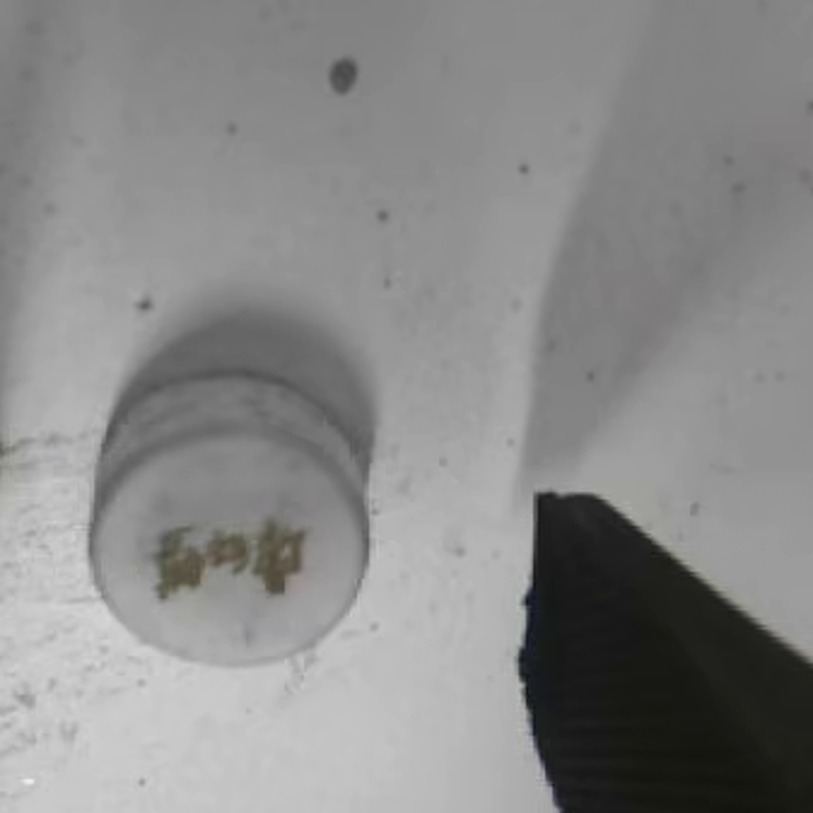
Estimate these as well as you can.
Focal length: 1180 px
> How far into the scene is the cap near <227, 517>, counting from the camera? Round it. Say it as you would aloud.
five inches
